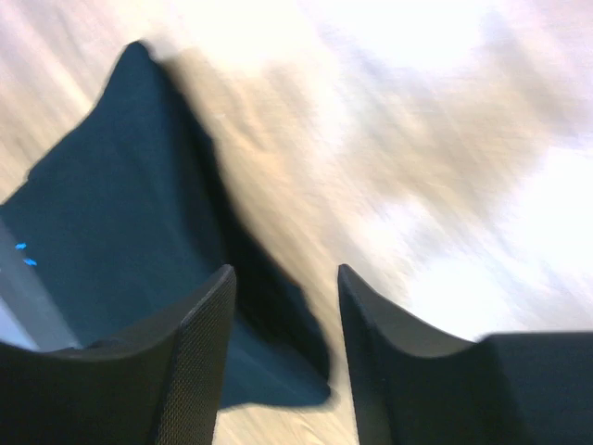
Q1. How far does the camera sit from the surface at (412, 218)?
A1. 19.5 centimetres

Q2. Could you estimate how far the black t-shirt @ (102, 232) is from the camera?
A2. 28.5 centimetres

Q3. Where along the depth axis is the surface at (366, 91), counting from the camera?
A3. 18.4 centimetres

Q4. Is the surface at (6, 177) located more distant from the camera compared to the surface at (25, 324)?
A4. no

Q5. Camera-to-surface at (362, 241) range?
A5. 21.3 centimetres

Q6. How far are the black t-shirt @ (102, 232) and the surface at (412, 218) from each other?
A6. 23.3 centimetres

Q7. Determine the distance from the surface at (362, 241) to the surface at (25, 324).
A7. 46.9 centimetres

